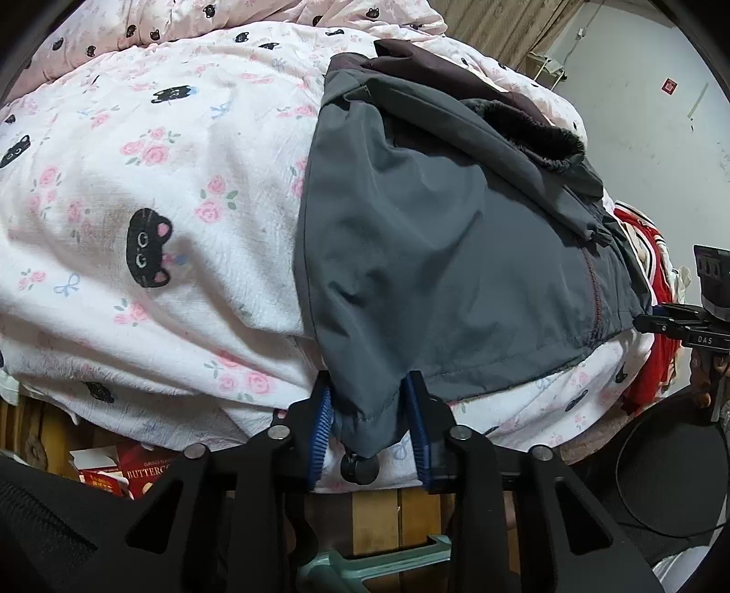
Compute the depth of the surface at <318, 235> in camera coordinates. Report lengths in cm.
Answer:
~9.3 centimeters
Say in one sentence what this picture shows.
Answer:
Two grippers are at the edges of a dark grey garment laid out on a bed with cat-and-flower bedding.
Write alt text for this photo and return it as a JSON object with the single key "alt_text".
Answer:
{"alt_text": "Wide-angle view from a gripper at the edge of a dark grey garment spread on cat-and-rose bedding, with a second gripper at the right."}
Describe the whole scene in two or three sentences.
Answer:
A dark grey garment lies on a bed covered with white bedding printed with black cats, pink roses and blue bows, and a gripper's jaws are at the garment's near edge. On the right, another gripper marked DAS is at the garment's other end, with red and white clothing behind it. Under the edge of the bedding there are wooden slats, a red box and a pale green plastic object.
